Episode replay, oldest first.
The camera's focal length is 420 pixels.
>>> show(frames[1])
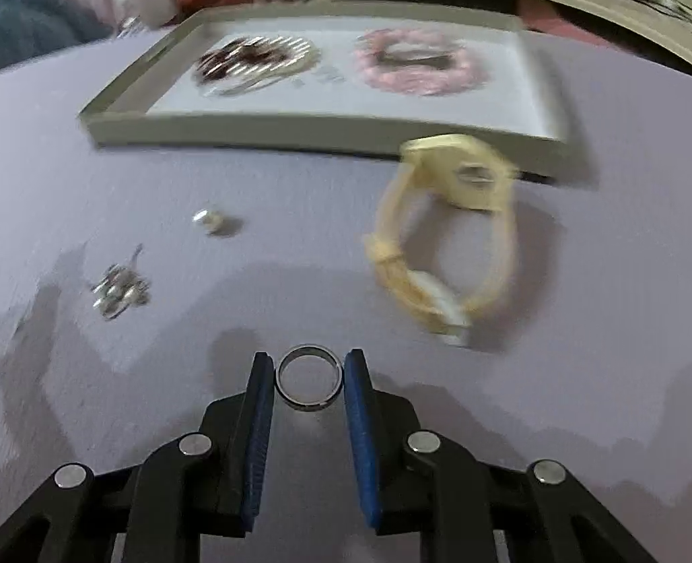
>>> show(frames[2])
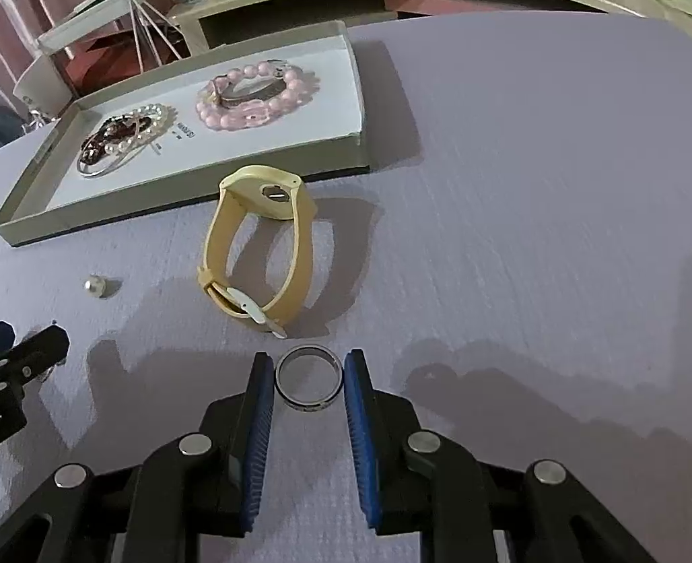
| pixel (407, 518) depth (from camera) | 0.067 metres. |
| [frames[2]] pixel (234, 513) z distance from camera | 0.064 metres. |
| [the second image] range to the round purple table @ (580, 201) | 0.198 metres. |
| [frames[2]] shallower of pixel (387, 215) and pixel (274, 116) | Pixel (387, 215). |
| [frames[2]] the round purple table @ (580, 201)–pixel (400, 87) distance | 0.158 metres. |
